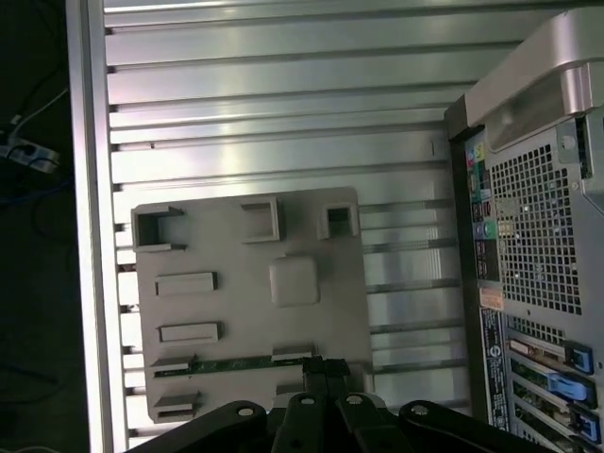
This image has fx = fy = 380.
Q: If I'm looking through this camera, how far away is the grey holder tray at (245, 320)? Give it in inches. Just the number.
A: 14.0
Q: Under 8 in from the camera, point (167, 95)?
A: no
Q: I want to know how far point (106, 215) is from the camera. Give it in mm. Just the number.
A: 364
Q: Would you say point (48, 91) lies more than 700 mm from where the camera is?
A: yes
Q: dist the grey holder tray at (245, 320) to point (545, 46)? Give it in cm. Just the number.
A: 30.8
